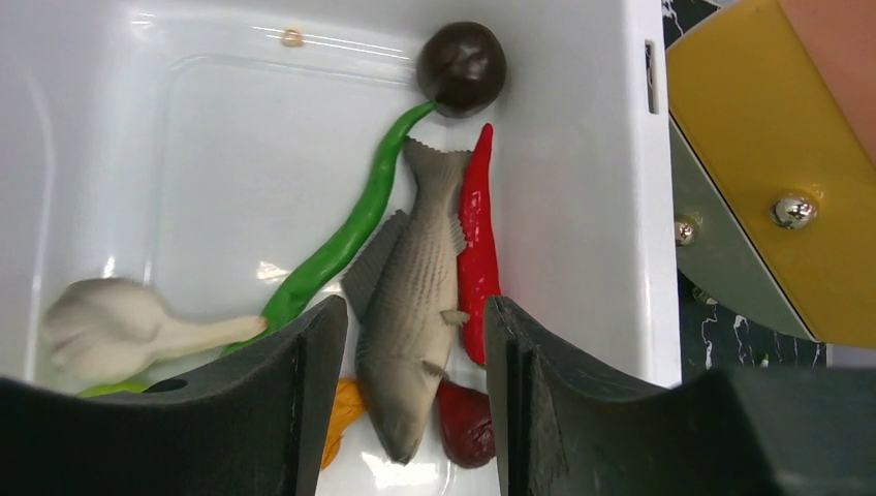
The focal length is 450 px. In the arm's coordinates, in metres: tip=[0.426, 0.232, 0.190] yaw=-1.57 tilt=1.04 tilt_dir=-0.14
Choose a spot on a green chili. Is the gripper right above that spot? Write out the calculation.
Green chili: at (330, 258)
Where the gripper would land: (366, 311)
Offset right in the image ≈ -0.024 m
Offset up in the image ≈ 0.034 m
Image right, in the arm's axes = (cos(yaw), sin(yaw)) = (cos(-1.57), sin(-1.57)) = (0.001, -1.000)
Image up, in the arm's axes = (-sin(yaw), cos(yaw)) = (1.000, 0.001)
Move = offset right * image right + offset up * image up = -0.024 * (0.001, -1.000) + 0.034 * (1.000, 0.001) = (0.034, 0.024) m
Goal = tip + move = (0.426, 0.232) + (0.034, 0.024) = (0.460, 0.256) m
Length of the move = sqrt(0.034^2 + 0.024^2) = 0.042 m
Lined up (within 0.02 m)? 0.042 >= 0.02, so no
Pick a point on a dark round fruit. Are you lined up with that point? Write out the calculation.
Dark round fruit: at (461, 62)
Where the gripper would land: (366, 311)
Offset right in the image ≈ 0.055 m
Offset up in the image ≈ 0.161 m
Image right, in the arm's axes = (cos(yaw), sin(yaw)) = (cos(-1.57), sin(-1.57)) = (0.001, -1.000)
Image up, in the arm's axes = (-sin(yaw), cos(yaw)) = (1.000, 0.001)
Move = offset right * image right + offset up * image up = 0.055 * (0.001, -1.000) + 0.161 * (1.000, 0.001) = (0.161, -0.055) m
Goal = tip + move = (0.426, 0.232) + (0.161, -0.055) = (0.587, 0.177) m
Length of the move = sqrt(0.161^2 + (-0.055)^2) = 0.170 m
Lined up (within 0.02 m)? 0.170 >= 0.02, so no
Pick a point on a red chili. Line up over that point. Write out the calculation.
Red chili: at (475, 262)
Where the gripper would land: (366, 311)
Offset right in the image ≈ 0.074 m
Offset up in the image ≈ 0.033 m
Image right, in the arm's axes = (cos(yaw), sin(yaw)) = (cos(-1.57), sin(-1.57)) = (0.001, -1.000)
Image up, in the arm's axes = (-sin(yaw), cos(yaw)) = (1.000, 0.001)
Move = offset right * image right + offset up * image up = 0.074 * (0.001, -1.000) + 0.033 * (1.000, 0.001) = (0.033, -0.074) m
Goal = tip + move = (0.426, 0.232) + (0.033, -0.074) = (0.459, 0.158) m
Length of the move = sqrt(0.033^2 + (-0.074)^2) = 0.081 m
Already lined up (within 0.02 m)? 0.081 >= 0.02, so no
